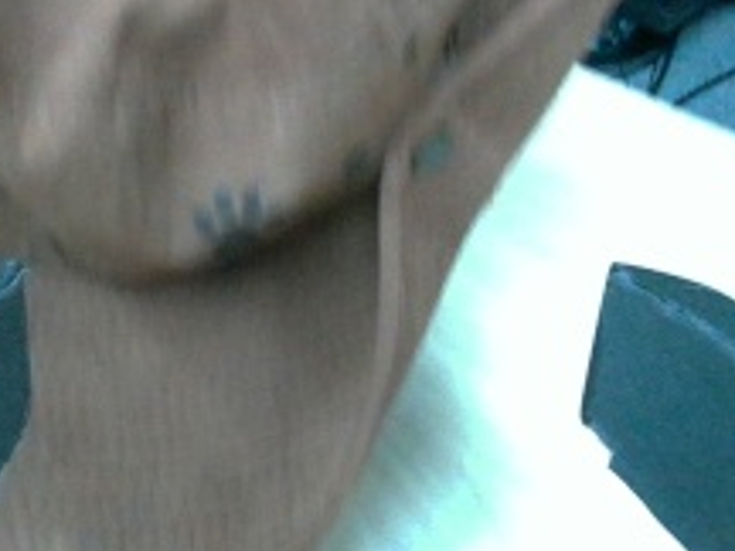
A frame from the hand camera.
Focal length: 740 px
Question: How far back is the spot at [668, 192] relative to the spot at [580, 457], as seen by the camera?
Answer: 10.4 cm

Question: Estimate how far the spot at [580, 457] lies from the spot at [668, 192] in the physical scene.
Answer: 16.3 cm

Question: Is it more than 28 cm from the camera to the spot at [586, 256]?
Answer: Yes

